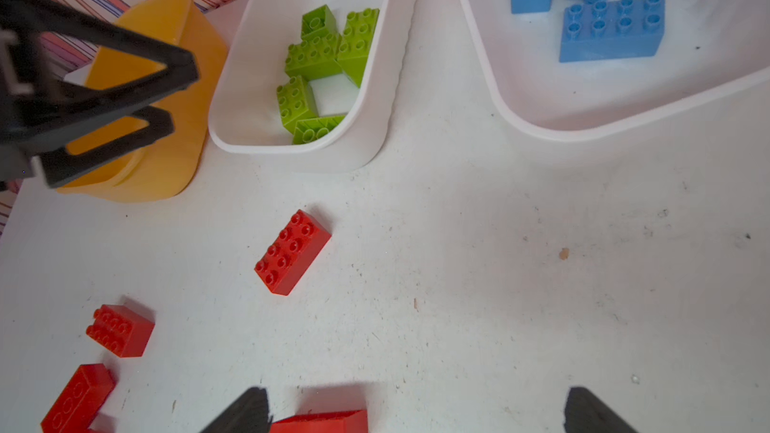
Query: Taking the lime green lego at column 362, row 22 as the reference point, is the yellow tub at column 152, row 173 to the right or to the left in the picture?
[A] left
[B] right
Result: A
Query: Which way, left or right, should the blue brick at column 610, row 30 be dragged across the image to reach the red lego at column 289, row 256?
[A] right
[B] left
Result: B
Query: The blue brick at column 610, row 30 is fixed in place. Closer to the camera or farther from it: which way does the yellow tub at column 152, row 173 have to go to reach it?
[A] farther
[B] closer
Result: B
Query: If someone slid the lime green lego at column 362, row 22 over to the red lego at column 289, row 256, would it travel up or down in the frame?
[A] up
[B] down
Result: B
